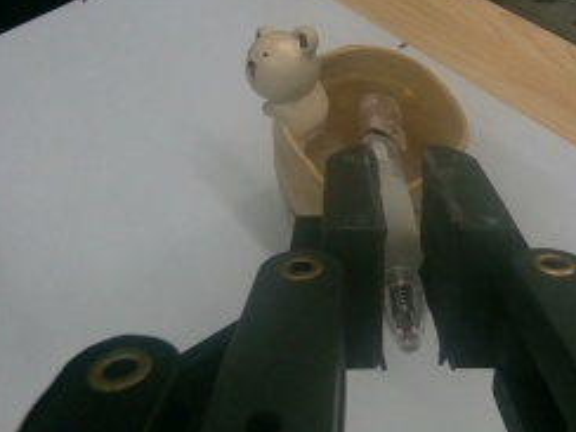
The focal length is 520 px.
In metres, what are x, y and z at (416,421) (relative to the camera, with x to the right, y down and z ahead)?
(0.051, 0.082, 0.202)

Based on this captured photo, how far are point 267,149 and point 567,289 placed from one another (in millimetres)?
234

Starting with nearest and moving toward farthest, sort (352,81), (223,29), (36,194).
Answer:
(352,81)
(36,194)
(223,29)

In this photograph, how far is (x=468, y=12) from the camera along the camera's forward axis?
1.213 ft

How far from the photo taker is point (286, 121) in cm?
19.1

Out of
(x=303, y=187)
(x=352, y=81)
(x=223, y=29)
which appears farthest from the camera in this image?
(x=223, y=29)

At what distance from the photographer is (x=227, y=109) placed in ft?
1.020

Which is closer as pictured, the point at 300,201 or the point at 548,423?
the point at 548,423

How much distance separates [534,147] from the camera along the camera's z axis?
0.882 feet

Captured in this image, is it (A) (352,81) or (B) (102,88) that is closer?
(A) (352,81)

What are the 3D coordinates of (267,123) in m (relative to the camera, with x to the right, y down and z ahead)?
(-0.011, -0.054, 0.301)

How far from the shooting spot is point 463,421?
0.653ft

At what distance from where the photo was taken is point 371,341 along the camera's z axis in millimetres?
81

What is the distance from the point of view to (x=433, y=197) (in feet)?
0.295

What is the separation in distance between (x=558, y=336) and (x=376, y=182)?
44mm

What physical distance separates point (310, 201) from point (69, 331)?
12.9 cm

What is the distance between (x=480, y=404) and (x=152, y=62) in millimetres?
279

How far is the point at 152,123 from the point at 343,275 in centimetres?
26.0

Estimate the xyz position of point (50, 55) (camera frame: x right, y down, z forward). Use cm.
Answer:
(-15.5, -10.7, 35.9)

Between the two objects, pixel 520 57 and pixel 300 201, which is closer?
pixel 300 201

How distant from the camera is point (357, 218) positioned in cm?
8.2

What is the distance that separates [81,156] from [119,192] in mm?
38

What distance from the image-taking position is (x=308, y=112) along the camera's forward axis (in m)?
0.190
